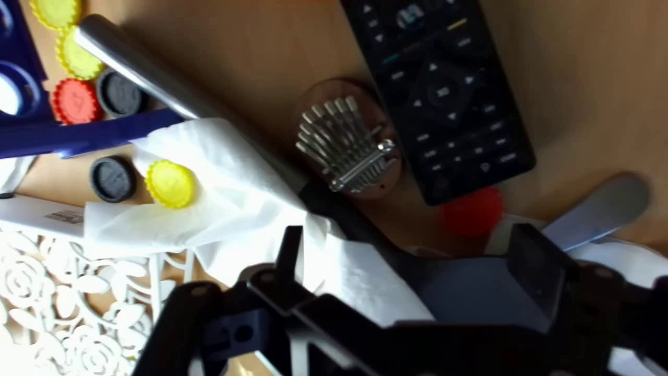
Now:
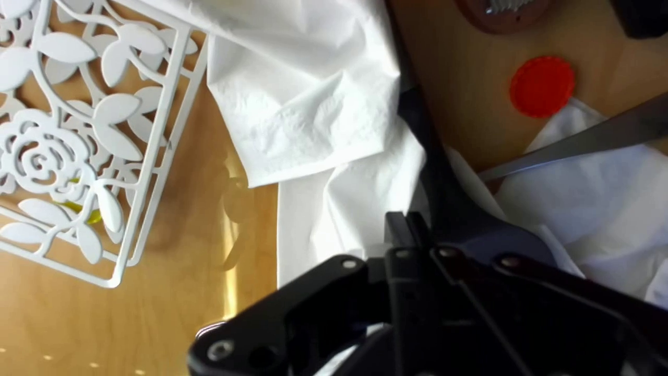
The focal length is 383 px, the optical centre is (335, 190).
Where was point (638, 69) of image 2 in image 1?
[560, 173]
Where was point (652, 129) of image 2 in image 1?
[602, 226]
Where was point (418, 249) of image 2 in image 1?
on the gripper
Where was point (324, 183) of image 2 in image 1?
hidden
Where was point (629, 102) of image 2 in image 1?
[566, 204]
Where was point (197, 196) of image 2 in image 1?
hidden
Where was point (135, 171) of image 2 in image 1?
hidden
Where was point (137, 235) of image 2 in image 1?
out of view
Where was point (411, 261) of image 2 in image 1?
on the gripper
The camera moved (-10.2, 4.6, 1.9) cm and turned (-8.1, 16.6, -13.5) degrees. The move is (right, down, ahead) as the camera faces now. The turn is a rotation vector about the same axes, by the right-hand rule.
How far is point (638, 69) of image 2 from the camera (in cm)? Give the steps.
In image 1: (560, 173)
Lens distortion: small
With the camera's turn undone = (560, 173) rotated by (8.1, -16.6, 13.5) degrees = (435, 159)
Parallax in x = 435 - 638 = -203 px
Pixels from centre = 435 - 335 = 100 px
Depth = (focal length × move right - pixels from centre × move ahead) / parallax = (383 × (-10.2) - 100 × 1.9) / (-203) = (-3906.6 - 190) / (-203) = -4096.6 / (-203) = 20.2 cm
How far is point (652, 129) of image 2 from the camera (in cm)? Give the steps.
In image 1: (602, 226)
Lens distortion: small
With the camera's turn undone = (602, 226) rotated by (8.1, -16.6, 13.5) degrees = (453, 211)
Parallax in x = 453 - 652 = -199 px
Pixels from centre = 453 - 335 = 118 px
Depth = (focal length × move right - pixels from centre × move ahead) / parallax = (383 × (-10.2) - 118 × 1.9) / (-199) = (-3906.6 - 224.2) / (-199) = -4130.8 / (-199) = 20.8 cm
